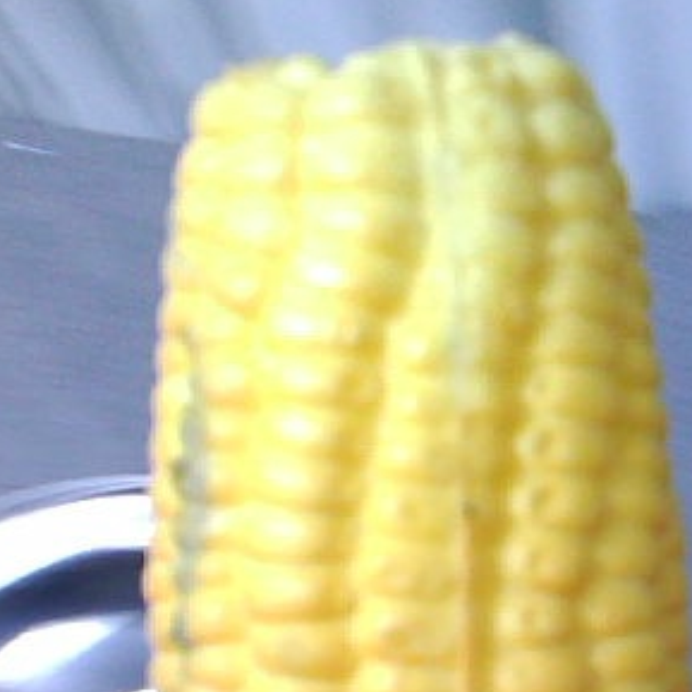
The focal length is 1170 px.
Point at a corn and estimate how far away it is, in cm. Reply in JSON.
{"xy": [415, 571], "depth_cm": 7.5}
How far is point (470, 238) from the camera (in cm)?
7.8
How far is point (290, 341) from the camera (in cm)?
7.7
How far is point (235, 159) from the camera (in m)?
0.08
